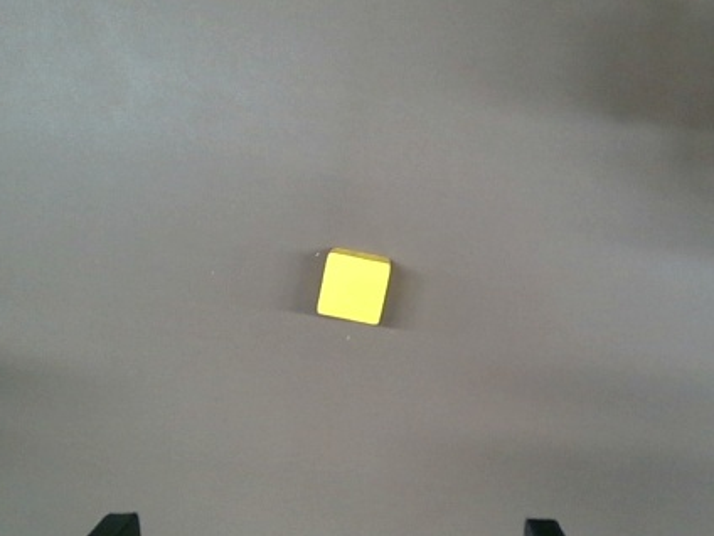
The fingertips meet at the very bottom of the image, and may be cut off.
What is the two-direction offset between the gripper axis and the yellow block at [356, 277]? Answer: Left 0.6 cm; up 3.5 cm.
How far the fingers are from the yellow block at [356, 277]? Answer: 35.2 cm.
